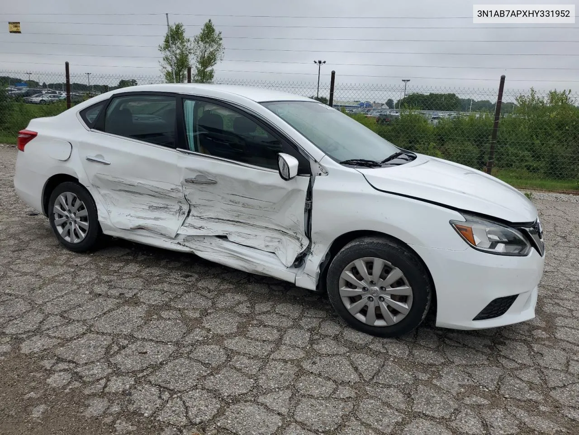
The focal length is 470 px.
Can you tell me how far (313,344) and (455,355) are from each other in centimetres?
93

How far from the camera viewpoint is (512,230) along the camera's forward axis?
9.72 feet

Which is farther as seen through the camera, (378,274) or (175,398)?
(378,274)

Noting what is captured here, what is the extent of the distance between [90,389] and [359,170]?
2.13 m

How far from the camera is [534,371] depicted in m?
2.95

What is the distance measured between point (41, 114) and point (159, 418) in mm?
12137

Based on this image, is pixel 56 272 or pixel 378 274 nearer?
pixel 378 274

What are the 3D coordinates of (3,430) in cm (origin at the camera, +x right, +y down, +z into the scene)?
(-138, 102, 228)

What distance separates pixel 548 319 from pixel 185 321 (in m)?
2.75

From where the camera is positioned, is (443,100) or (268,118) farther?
(443,100)

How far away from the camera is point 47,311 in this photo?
3.41m

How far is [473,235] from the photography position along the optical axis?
9.45ft

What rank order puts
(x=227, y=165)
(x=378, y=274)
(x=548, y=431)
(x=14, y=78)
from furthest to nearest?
1. (x=14, y=78)
2. (x=227, y=165)
3. (x=378, y=274)
4. (x=548, y=431)

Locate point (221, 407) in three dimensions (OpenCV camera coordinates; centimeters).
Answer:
(-36, 99, 248)

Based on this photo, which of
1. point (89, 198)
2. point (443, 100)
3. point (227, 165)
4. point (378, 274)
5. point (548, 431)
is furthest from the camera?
point (443, 100)

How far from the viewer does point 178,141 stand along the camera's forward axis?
3.86 metres

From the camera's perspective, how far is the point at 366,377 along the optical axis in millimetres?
2799

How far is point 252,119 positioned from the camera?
359 centimetres

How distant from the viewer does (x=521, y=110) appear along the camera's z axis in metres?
9.35

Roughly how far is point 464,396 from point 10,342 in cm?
278

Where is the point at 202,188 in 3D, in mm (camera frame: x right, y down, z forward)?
(-687, -228, 3760)

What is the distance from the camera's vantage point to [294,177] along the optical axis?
331cm

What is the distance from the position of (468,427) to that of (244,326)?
5.09ft
